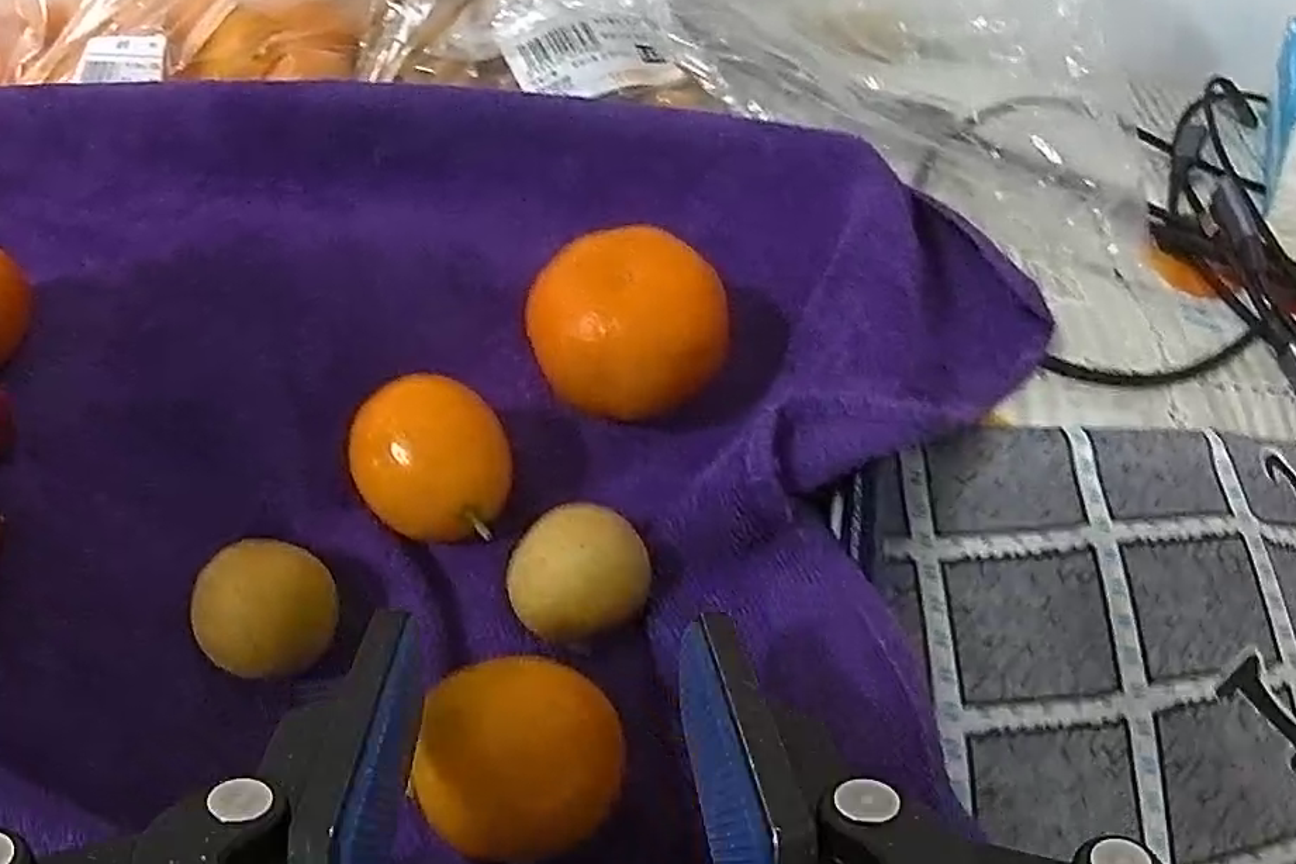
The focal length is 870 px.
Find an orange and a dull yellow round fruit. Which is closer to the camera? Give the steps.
Orange: at (624, 318), depth ≈ 16.8 cm
Dull yellow round fruit: at (265, 598), depth ≈ 14.5 cm
Compare the depths: 14.5 < 16.8
Closer to the camera: dull yellow round fruit
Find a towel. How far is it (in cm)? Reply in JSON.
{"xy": [234, 262], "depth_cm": 23.4}
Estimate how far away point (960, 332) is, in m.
0.19
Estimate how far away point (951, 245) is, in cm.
20.2
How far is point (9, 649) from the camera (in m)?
0.16
